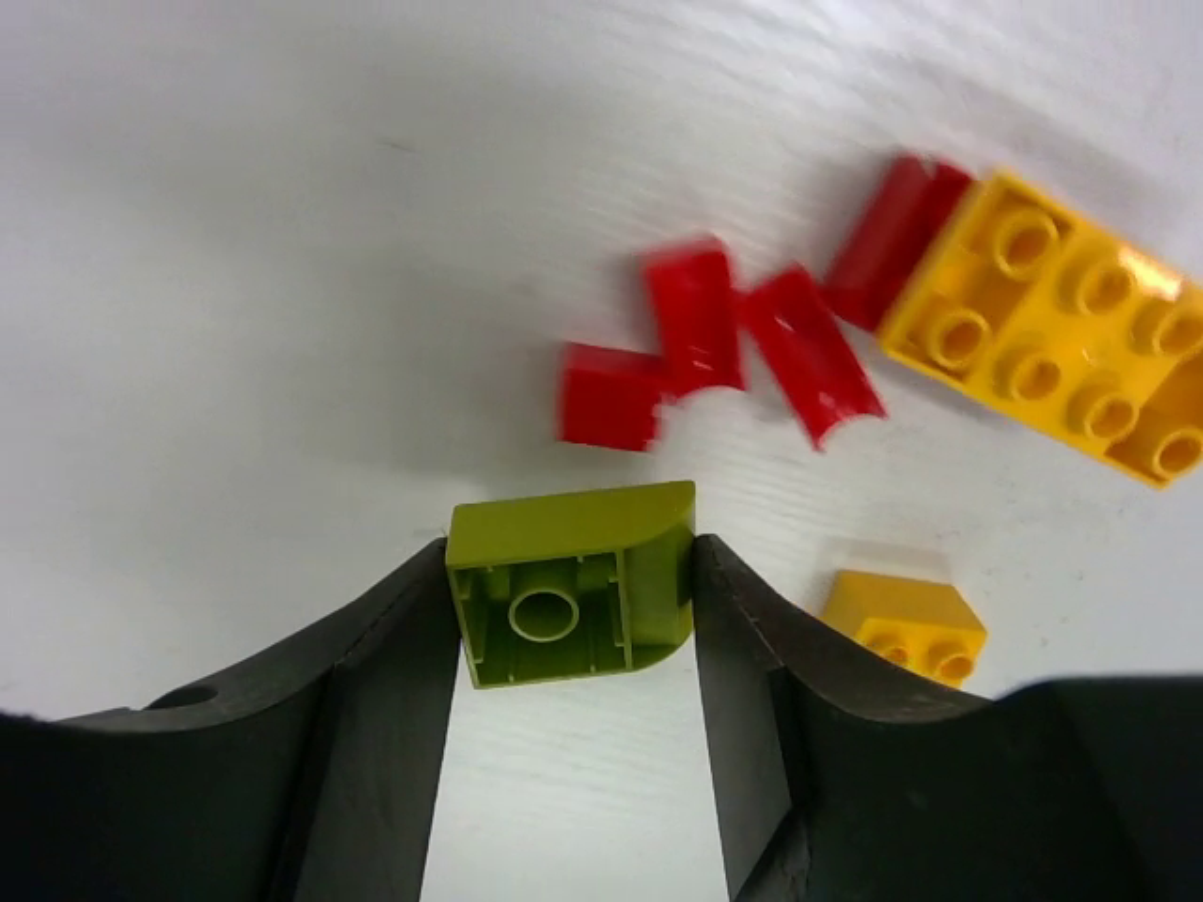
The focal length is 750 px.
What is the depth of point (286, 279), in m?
0.147
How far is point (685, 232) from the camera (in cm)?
14.7
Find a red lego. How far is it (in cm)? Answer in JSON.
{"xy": [812, 361], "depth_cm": 14.7}
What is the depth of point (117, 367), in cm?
15.3
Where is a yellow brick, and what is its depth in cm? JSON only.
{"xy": [1034, 311], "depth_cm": 11.8}
